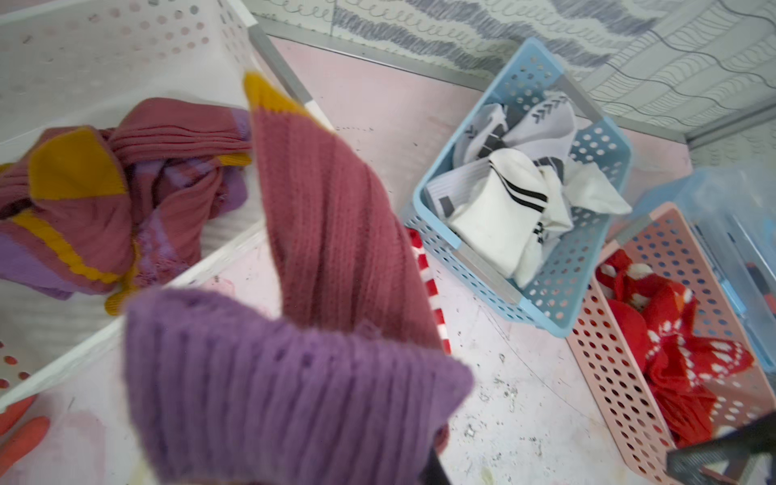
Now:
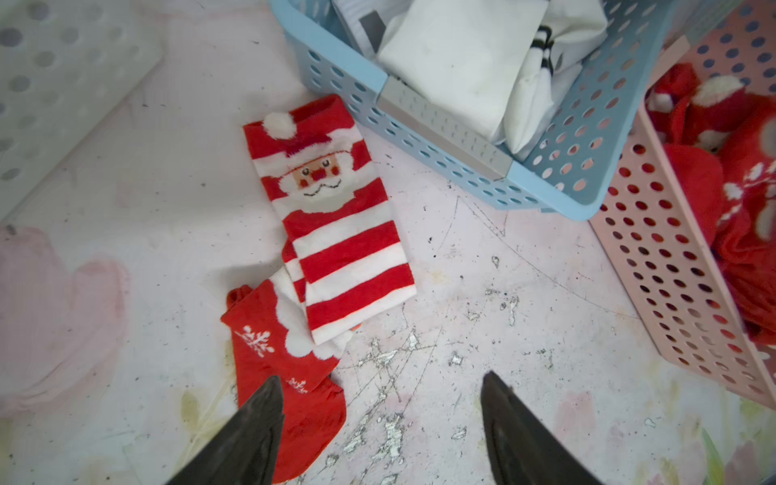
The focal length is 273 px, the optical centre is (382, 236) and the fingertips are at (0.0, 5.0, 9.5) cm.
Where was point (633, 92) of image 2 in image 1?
[589, 265]
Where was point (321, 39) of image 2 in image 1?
[423, 211]
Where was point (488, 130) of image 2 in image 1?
[506, 273]
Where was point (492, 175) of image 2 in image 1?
[509, 300]
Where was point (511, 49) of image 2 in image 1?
[521, 231]
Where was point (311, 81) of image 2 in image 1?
[405, 223]
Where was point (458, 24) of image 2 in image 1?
[495, 216]
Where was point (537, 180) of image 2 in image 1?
[533, 306]
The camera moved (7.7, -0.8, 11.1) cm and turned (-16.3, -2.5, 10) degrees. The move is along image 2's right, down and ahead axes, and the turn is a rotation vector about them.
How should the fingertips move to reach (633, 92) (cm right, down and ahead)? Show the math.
Same point in image 1: (589, 265)
Lens distortion: small, but non-square pixels can throw off triangulation
Estimated depth ≈ 17.2 cm
Right of the camera ≈ 15.9 cm
Down from the camera ≈ -8.5 cm
From the fingertips = (right, down, depth) - fingertips = (15.9, -8.5, 17.2) - (0.0, 5.0, 9.5) = (15.9, -13.5, 7.7) cm
Would the fingertips close on that exact spot? no
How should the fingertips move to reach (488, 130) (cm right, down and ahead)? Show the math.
Same point in image 1: (506, 273)
Lens distortion: small, but non-square pixels can throw off triangulation
Estimated depth ≈ 17.0 cm
Right of the camera ≈ 6.6 cm
Down from the camera ≈ -6.2 cm
From the fingertips = (right, down, depth) - fingertips = (6.6, -6.2, 17.0) - (0.0, 5.0, 9.5) = (6.6, -11.2, 7.5) cm
Would the fingertips close on that exact spot? no
